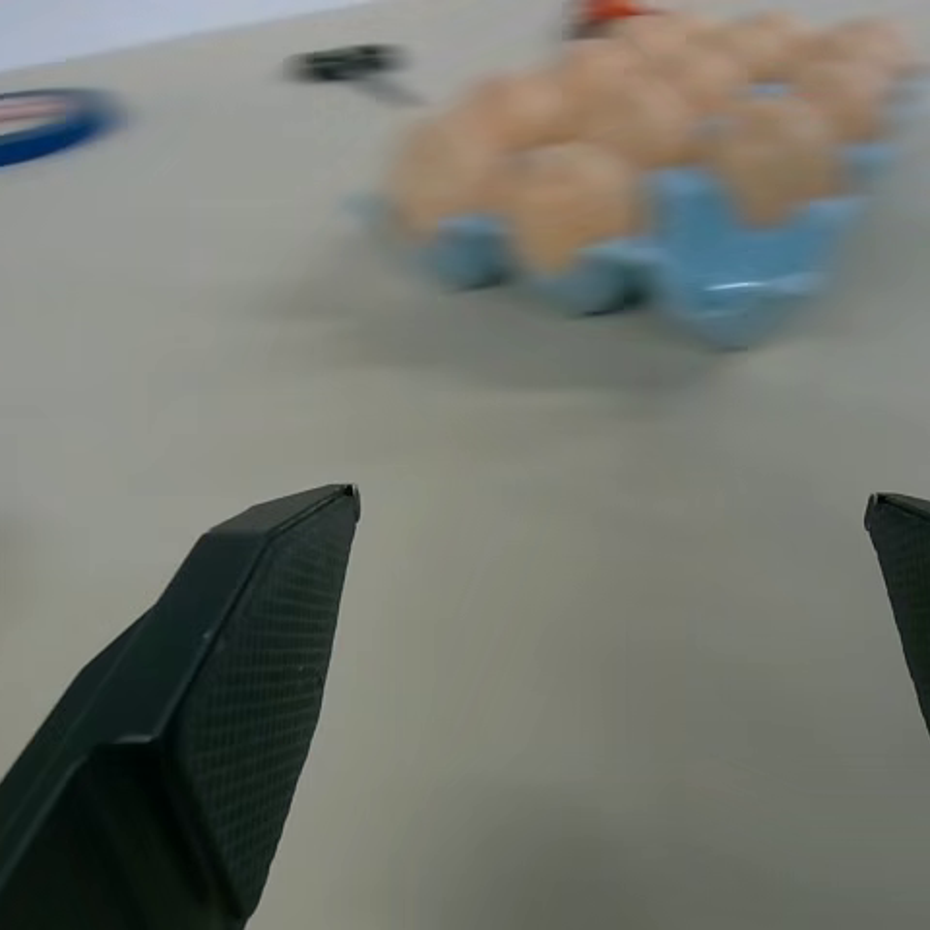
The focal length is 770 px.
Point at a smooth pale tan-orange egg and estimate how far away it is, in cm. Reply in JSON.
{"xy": [572, 194], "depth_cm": 23.3}
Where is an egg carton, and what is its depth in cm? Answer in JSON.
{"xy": [731, 281], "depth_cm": 21.7}
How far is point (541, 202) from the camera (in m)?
0.23
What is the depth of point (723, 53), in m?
0.30
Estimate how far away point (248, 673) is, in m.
0.07
